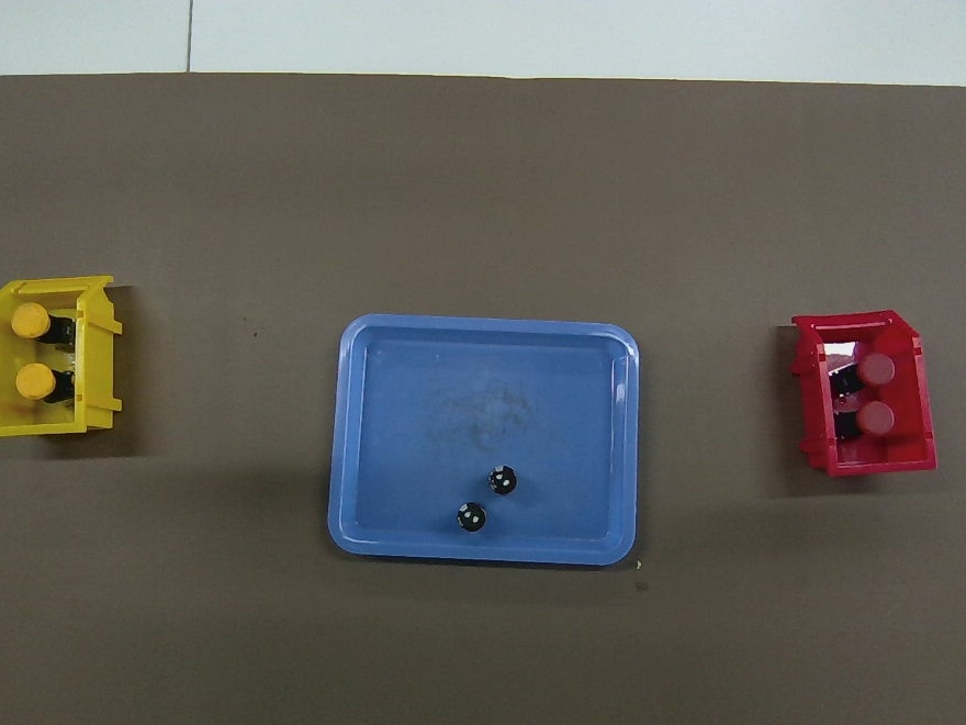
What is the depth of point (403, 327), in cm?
84.3
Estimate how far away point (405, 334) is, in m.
0.85
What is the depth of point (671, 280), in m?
0.88
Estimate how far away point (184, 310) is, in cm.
87.0
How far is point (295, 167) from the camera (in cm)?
89.0
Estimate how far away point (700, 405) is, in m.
0.85
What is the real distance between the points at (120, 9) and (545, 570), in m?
0.84
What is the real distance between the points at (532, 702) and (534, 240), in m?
0.52
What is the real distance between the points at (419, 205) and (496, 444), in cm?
29.5
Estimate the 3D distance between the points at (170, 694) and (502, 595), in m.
0.37
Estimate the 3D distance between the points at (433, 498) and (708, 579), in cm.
32.0
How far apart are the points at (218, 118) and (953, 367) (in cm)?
90.3
